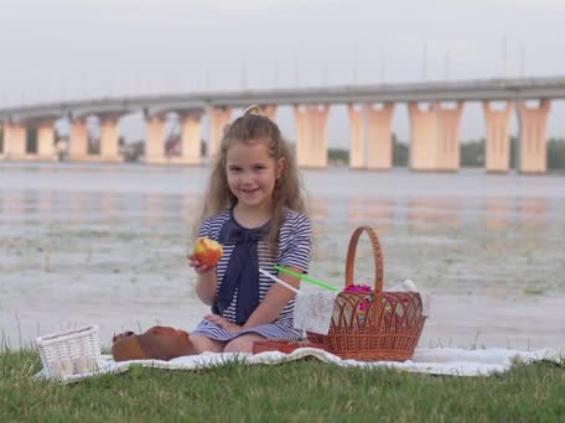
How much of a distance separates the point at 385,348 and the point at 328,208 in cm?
2006

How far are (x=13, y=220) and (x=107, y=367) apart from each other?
14.8m

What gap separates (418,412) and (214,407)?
68 centimetres

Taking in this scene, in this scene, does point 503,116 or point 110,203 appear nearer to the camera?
point 110,203

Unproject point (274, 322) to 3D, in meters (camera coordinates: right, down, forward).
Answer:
(-0.04, 0.49, 5.95)

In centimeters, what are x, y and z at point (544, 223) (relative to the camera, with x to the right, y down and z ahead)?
(417, 19, 2151)

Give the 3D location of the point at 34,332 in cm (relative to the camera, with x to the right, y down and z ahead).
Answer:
(-150, 73, 815)

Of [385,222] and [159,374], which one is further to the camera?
[385,222]

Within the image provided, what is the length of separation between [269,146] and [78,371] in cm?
137

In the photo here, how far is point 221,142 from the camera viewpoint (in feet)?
20.2

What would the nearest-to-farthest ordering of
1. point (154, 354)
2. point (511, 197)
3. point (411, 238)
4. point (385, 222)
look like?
point (154, 354) < point (411, 238) < point (385, 222) < point (511, 197)

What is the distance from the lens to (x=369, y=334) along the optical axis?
18.5 ft

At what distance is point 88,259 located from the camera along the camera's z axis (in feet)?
43.9

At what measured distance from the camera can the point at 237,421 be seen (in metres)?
4.24

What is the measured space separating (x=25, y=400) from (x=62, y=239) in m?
11.5

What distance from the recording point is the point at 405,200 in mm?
31327

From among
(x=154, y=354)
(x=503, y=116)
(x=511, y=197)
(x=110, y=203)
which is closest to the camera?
(x=154, y=354)

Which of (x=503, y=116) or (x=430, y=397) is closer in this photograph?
(x=430, y=397)

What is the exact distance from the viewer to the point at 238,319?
604 cm

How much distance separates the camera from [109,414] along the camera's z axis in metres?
4.40

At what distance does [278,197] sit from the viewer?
622cm

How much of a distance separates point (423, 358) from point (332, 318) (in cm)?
55

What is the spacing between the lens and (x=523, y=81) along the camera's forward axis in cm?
6831
